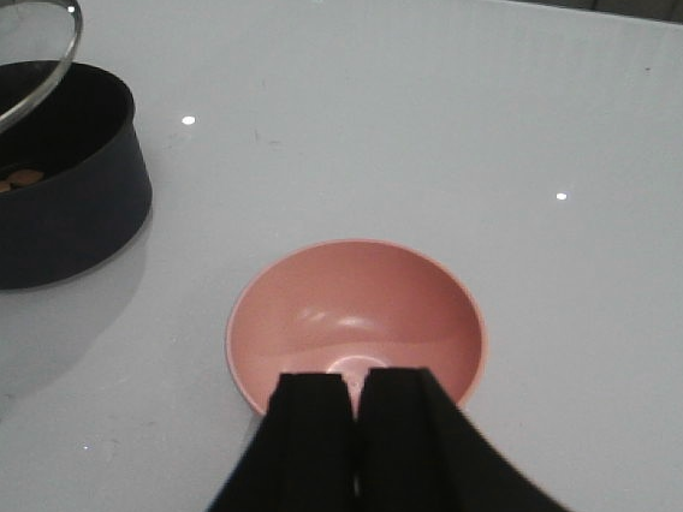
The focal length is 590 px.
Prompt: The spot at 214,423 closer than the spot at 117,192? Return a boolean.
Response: True

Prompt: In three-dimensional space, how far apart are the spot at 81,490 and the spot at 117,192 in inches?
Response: 7.8 inches.

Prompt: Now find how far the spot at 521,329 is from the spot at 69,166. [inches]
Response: 15.6 inches.

